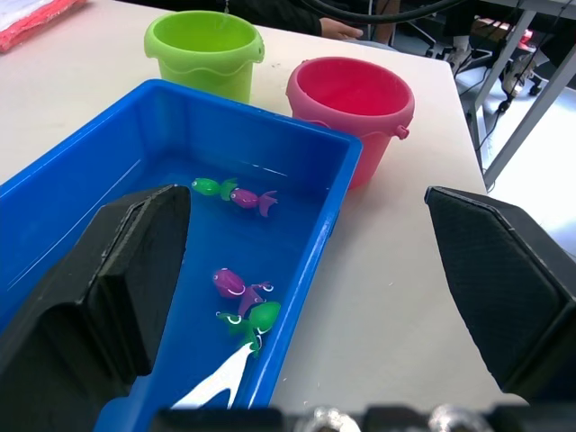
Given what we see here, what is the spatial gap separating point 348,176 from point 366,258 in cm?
9.0

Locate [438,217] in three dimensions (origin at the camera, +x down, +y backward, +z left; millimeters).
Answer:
(1, -95, -40)

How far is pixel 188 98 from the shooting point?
1.026 feet

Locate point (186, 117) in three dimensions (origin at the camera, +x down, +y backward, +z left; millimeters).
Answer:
(-90, -326, 94)

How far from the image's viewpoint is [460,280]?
0.08 metres

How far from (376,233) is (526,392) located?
26.6 cm

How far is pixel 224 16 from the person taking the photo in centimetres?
41.6

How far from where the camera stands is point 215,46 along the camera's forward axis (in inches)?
16.83

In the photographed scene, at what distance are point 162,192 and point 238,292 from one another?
0.592 ft

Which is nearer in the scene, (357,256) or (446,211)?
(446,211)

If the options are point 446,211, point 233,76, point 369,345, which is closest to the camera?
point 446,211

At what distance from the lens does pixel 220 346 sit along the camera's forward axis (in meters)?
0.23

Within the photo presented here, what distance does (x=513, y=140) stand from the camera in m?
1.24

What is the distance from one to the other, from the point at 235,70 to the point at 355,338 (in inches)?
11.03

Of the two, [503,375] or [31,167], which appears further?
[31,167]

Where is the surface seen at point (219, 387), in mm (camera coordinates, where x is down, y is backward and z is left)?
(103, -210, 41)

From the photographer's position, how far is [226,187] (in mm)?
316

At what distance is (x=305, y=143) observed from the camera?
0.994 ft

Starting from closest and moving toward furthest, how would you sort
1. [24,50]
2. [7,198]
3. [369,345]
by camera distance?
[7,198] → [369,345] → [24,50]

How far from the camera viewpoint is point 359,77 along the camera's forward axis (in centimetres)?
38.2

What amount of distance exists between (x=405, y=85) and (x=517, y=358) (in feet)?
1.08

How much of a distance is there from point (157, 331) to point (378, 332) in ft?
0.72

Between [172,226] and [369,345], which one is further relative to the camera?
[369,345]
